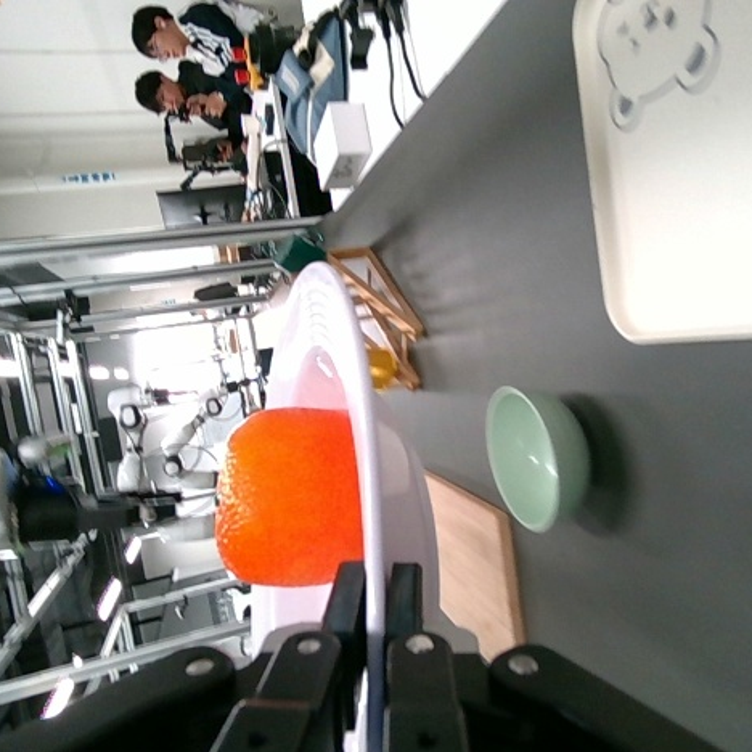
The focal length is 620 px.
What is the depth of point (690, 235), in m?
0.405
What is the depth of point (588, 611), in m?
0.607
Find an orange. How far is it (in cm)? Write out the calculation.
Pixel: (286, 523)
Opposite edges: (289, 408), (289, 585)
Size in pixels = 585 − 408 = 177 px
Actual size ≈ 6.2 cm
Distance = focal length × actual size ÷ size in pixels = 620 × 6.2 ÷ 177 = 21.7 cm
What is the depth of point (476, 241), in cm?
71.4
